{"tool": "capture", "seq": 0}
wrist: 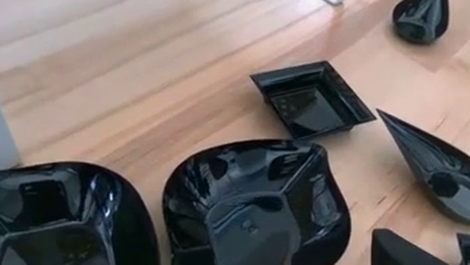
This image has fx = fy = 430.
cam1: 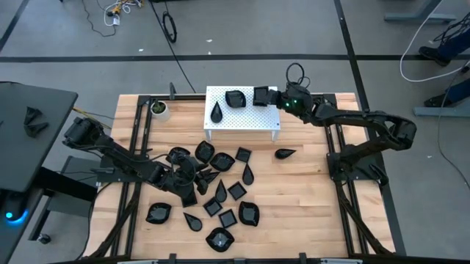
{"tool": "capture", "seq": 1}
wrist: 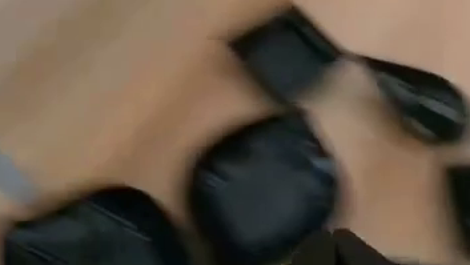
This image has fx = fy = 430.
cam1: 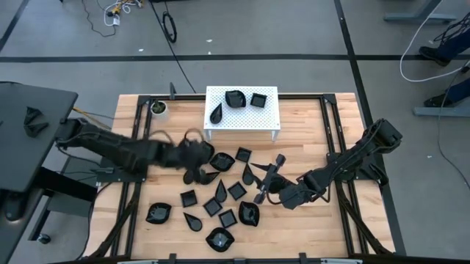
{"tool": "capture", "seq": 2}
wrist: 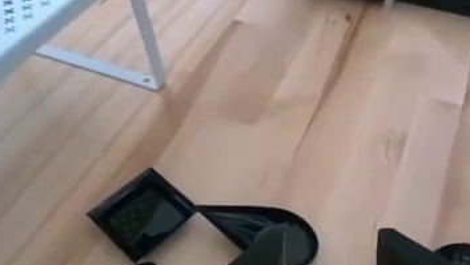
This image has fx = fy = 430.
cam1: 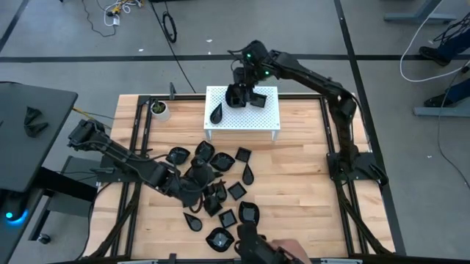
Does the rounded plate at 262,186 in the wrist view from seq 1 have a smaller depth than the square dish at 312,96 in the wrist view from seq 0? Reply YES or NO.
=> YES
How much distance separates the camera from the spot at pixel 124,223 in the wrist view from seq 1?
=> 22.6 cm
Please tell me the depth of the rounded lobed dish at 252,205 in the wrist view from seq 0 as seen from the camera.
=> 22.3 cm
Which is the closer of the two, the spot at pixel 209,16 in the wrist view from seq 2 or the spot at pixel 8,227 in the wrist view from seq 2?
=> The spot at pixel 8,227 in the wrist view from seq 2
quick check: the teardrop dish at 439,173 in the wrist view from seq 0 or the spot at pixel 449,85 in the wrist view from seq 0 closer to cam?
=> The teardrop dish at 439,173 in the wrist view from seq 0
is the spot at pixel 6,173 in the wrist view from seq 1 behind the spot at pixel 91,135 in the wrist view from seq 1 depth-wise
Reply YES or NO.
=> NO
